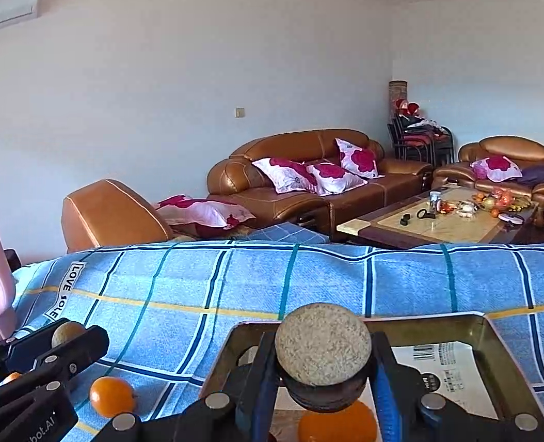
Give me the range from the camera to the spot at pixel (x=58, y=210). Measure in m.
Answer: 1.861 m from the camera.
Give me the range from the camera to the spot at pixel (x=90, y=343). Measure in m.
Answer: 0.142 m from the camera.
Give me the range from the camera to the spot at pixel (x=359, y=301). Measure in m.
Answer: 0.261 m from the camera.
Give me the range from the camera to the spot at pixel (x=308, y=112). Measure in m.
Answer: 3.147 m from the camera.
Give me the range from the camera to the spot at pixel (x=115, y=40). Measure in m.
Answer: 1.876 m from the camera.
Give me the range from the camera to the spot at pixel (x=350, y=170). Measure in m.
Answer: 2.790 m from the camera.
